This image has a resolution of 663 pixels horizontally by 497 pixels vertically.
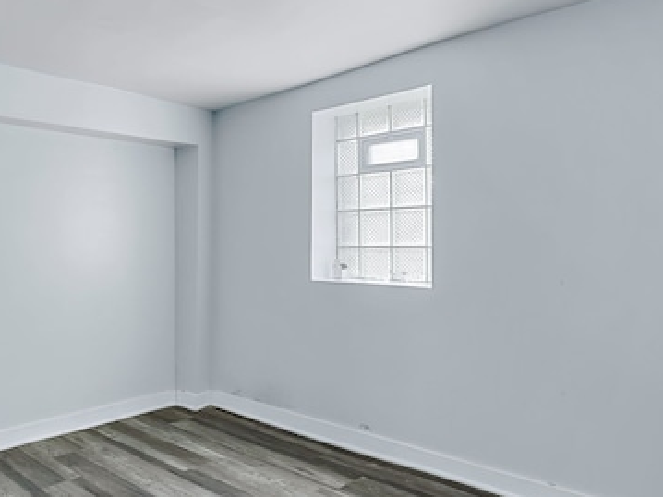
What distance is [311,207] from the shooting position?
3868 mm

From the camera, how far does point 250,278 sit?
4242 millimetres

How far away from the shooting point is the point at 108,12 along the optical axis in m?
2.50

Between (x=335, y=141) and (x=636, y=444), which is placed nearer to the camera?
(x=636, y=444)

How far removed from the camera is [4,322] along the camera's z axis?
3378 mm

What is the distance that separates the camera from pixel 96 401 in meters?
3.94

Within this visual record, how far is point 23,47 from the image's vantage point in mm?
2874

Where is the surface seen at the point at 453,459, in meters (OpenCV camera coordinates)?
(0.65, 1.17, 3.26)

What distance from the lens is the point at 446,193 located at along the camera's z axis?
10.7ft

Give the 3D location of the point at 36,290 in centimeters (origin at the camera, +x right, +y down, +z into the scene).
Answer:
(-204, 30, 355)

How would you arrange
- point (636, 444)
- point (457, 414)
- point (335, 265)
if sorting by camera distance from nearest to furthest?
point (636, 444) < point (457, 414) < point (335, 265)

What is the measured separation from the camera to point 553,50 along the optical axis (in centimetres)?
291

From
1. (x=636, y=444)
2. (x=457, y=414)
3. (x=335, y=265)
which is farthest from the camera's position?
(x=335, y=265)

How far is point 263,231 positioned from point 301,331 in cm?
80

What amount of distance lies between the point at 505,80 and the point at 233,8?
1.46 m

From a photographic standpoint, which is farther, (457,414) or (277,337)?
(277,337)

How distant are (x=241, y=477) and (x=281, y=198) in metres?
1.90

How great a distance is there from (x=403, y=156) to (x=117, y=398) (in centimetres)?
277

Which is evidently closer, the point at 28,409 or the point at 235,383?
the point at 28,409

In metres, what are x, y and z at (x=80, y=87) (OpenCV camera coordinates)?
(-1.72, -1.10, 3.53)

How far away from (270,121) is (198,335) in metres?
1.80

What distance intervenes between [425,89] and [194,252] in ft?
7.14

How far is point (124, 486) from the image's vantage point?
2939 mm
